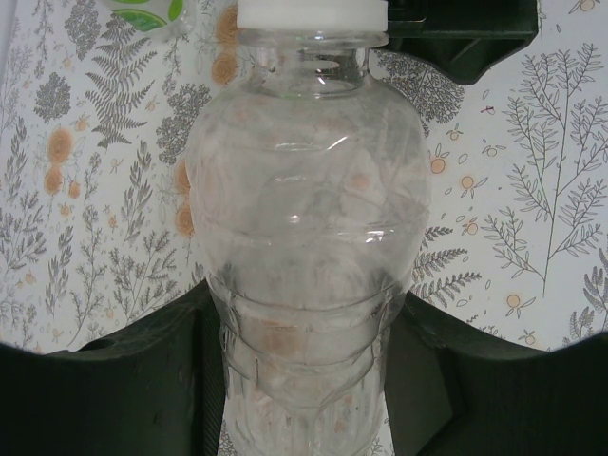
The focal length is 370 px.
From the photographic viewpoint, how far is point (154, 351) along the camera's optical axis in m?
0.07

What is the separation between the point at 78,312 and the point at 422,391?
1.432 feet

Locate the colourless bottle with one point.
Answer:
(304, 219)

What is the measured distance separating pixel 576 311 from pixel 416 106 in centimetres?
18.0

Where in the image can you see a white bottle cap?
(311, 11)

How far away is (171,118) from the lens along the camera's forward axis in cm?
37.1

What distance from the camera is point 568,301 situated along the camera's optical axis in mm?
246

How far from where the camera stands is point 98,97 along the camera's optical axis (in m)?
0.41

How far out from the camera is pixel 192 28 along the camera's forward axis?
36.5 cm

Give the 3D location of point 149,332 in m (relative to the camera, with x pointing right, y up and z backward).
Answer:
(-0.034, -0.023, -0.083)

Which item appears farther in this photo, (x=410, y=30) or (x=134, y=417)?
(x=410, y=30)

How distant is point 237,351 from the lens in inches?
4.20

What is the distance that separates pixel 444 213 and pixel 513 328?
3.66 inches

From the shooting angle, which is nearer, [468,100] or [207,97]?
[468,100]

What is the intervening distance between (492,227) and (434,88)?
4.41 inches

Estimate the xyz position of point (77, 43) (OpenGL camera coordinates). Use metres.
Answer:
(-0.257, 0.214, -0.424)

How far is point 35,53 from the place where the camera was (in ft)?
1.47

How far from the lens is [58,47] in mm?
435
